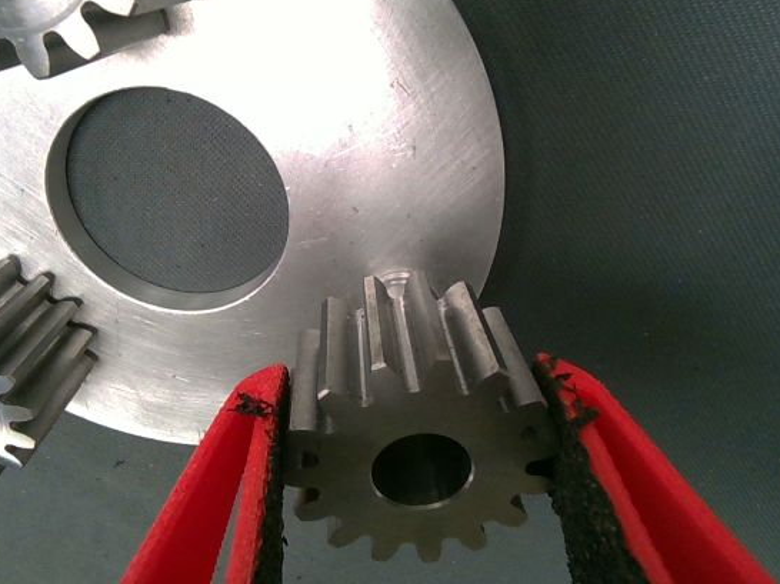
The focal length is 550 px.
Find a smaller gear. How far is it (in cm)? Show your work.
Pixel: (416, 447)
Edge pixels: (418, 551), (426, 279)
Size in the image = √((426 - 418)² + (551 - 279)²) = 272 px
Actual size ≈ 4.5 cm
Depth = focal length · actual size / size in the image = 550 · 4.5 / 272 = 9.1 cm
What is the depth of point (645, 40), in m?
0.10
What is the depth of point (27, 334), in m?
0.12
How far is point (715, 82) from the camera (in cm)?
10.5
